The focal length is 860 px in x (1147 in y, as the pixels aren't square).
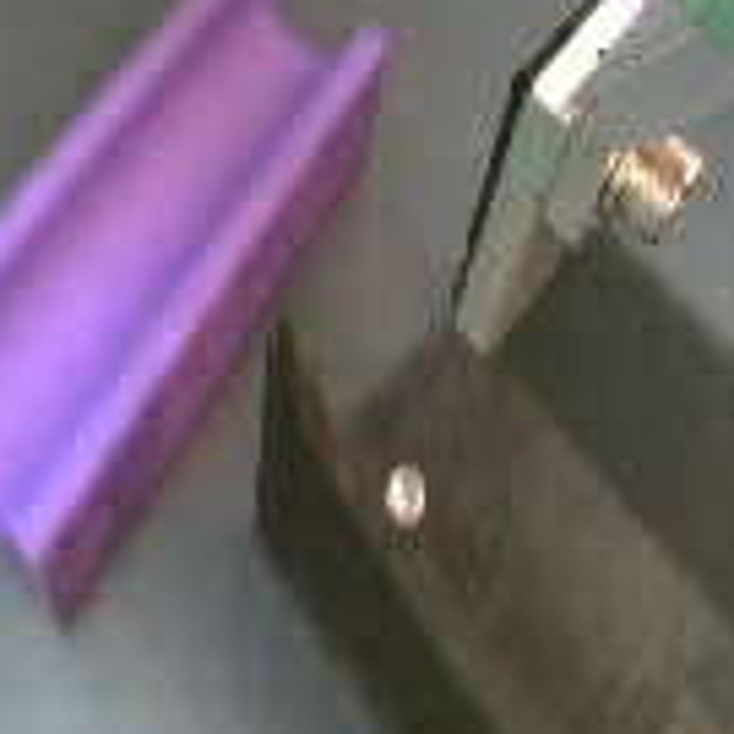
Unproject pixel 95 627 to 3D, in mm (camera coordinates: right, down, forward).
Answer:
(-67, 48, 208)

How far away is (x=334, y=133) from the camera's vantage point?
24.3cm

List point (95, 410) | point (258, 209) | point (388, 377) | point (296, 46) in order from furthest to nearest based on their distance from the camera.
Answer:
1. point (296, 46)
2. point (388, 377)
3. point (258, 209)
4. point (95, 410)

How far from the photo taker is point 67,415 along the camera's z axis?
8.25 inches

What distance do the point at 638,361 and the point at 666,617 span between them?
4.7cm

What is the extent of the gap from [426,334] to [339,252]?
33 mm

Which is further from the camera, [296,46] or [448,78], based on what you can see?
[448,78]

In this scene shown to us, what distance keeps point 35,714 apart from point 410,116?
18.1 cm

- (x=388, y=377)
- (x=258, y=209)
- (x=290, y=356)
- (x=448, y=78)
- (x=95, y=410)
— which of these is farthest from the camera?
(x=448, y=78)

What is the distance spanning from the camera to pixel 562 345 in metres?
0.240

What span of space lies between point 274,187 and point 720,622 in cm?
13.7

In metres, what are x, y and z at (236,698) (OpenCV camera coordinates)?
(-0.031, 0.059, 0.208)

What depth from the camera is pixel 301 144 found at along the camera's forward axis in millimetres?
233

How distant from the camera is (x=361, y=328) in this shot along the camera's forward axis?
25.4 cm

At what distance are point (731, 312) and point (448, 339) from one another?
91 mm

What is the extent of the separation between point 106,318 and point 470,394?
0.100 metres

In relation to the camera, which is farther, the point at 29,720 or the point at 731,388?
the point at 731,388

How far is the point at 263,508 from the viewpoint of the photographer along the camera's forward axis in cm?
20.8

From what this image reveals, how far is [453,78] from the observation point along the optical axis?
0.982 feet

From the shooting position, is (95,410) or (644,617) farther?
(644,617)

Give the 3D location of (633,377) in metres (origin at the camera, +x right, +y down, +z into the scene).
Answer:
(0.068, 0.001, 0.233)

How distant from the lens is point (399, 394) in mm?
239

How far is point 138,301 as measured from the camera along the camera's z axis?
0.226 meters
